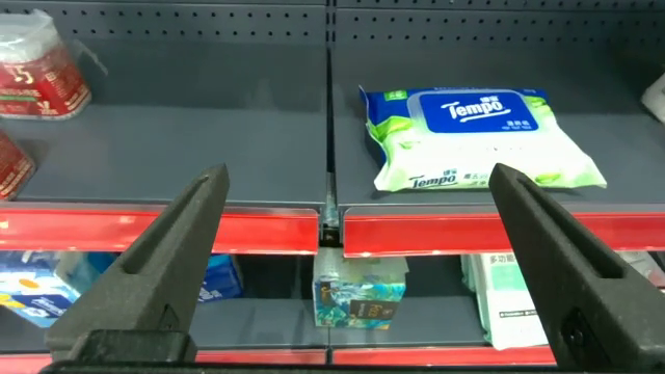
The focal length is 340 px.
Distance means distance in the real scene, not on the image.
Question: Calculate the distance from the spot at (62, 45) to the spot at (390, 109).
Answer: approx. 32.8 cm

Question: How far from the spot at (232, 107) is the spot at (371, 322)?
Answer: approx. 43.5 cm

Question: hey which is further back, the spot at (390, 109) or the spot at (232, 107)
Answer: the spot at (232, 107)

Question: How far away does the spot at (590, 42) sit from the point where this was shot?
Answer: approx. 48.3 cm

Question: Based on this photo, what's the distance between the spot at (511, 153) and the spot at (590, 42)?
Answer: approx. 35.2 cm

